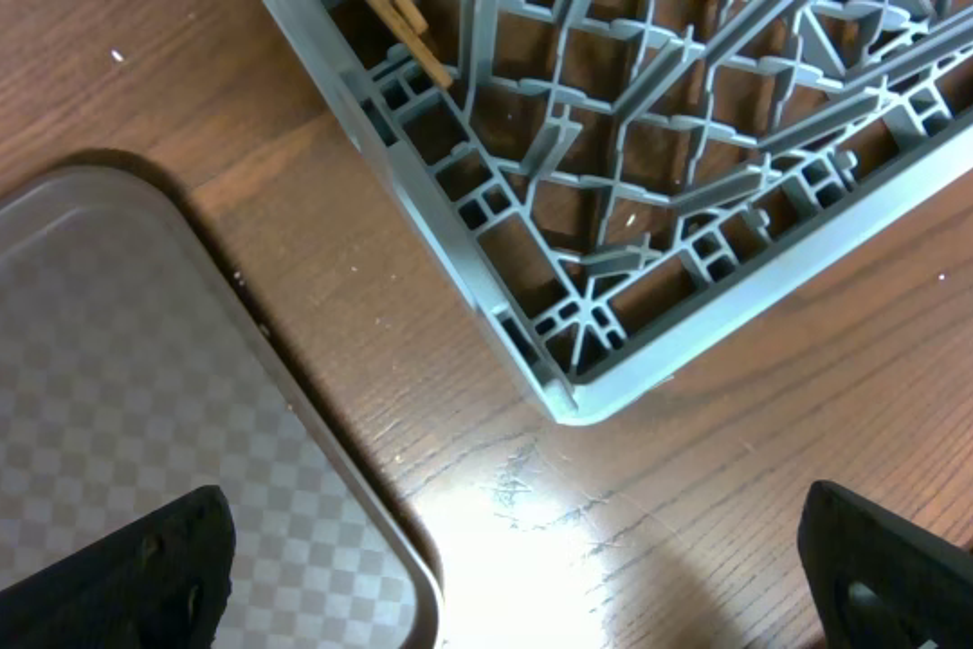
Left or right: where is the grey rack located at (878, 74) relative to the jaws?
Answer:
Right
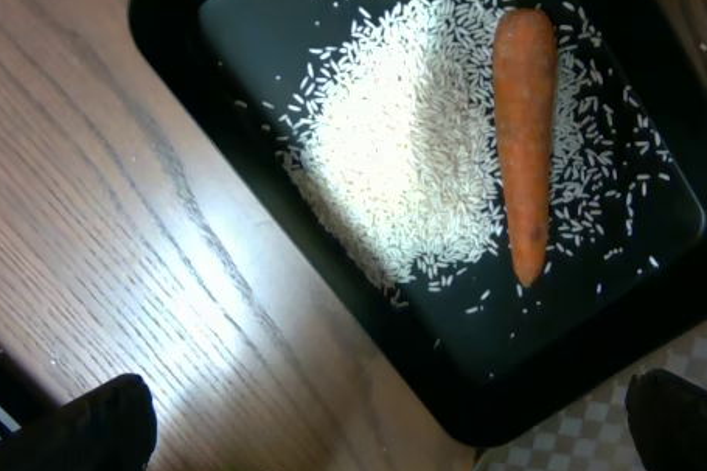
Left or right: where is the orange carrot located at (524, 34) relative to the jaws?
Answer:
Right
